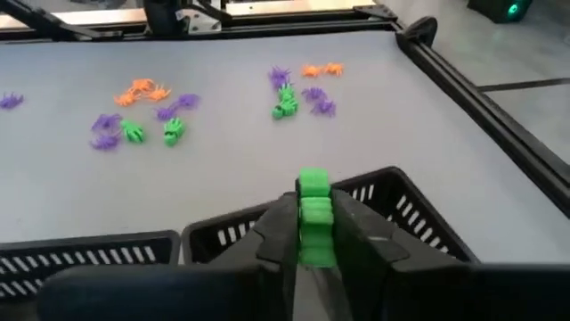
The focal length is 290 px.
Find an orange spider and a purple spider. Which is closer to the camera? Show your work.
Orange spider: at (312, 70), depth: about 39.8 cm
Purple spider: at (313, 94), depth: about 36.1 cm
Comparison: 36.1 < 39.8
Answer: purple spider
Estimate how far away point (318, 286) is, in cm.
20.2
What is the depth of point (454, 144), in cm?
30.2
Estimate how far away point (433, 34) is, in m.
0.456
